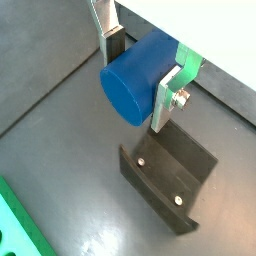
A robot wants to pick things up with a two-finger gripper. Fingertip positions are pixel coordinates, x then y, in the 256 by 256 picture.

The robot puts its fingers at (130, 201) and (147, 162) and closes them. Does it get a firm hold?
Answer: Yes

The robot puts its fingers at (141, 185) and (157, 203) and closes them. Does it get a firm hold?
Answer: No

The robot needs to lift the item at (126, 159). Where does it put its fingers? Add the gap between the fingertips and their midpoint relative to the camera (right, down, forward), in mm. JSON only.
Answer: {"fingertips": [[143, 204], [155, 184]], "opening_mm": 29, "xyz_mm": [37, 73, 234]}

